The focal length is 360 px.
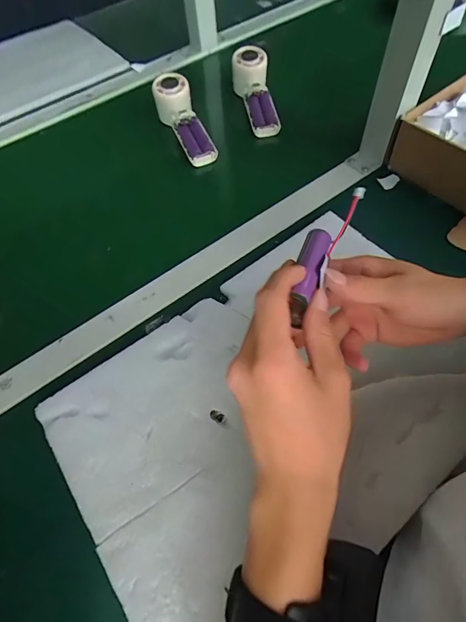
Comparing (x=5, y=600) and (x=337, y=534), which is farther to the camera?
(x=5, y=600)

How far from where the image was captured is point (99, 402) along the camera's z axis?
35.1 centimetres

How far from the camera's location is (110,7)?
780 millimetres

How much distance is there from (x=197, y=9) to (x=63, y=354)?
64.2 centimetres

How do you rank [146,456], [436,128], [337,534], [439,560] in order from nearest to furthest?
[439,560] → [337,534] → [146,456] → [436,128]

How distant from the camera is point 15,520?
407 millimetres

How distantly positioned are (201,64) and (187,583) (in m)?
0.81

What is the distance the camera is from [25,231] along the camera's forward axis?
59.8 centimetres

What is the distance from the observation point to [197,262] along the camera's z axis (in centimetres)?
44.2

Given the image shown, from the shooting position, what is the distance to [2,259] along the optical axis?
0.59 metres

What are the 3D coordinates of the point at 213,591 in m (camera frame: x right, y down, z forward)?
(-0.014, 0.213, 0.277)

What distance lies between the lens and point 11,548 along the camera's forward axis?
15.36 inches

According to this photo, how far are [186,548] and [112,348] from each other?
8.11 inches

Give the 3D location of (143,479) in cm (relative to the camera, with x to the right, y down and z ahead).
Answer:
(-7.8, 14.7, 31.8)

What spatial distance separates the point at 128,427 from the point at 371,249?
33.7 centimetres

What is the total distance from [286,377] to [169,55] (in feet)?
2.42

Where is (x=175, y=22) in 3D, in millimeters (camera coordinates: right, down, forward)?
(-112, -557, 705)

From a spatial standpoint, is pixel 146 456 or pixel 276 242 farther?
pixel 276 242

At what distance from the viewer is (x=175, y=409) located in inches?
13.67

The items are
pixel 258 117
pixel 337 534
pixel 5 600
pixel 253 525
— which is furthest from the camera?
pixel 258 117

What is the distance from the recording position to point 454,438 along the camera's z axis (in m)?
0.31

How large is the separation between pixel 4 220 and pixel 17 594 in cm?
51.1
